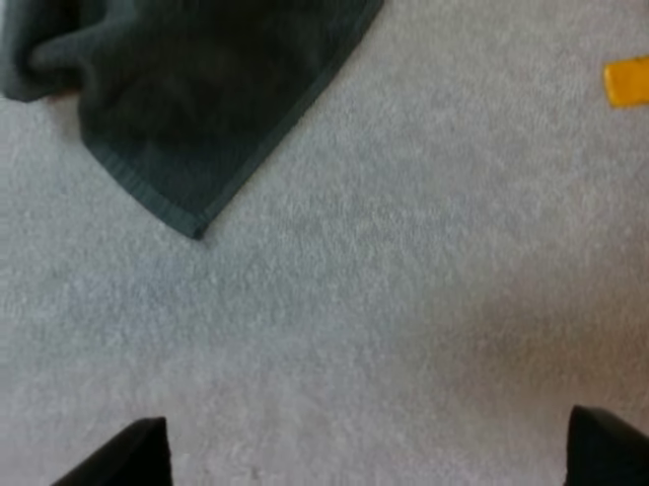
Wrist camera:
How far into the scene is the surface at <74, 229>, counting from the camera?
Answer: 373 mm
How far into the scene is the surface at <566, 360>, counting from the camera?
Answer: 315 mm
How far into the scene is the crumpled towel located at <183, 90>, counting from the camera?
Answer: 361 mm
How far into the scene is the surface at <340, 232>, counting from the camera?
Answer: 341 mm
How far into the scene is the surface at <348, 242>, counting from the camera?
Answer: 340 mm
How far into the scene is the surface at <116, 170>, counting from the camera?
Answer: 370 mm
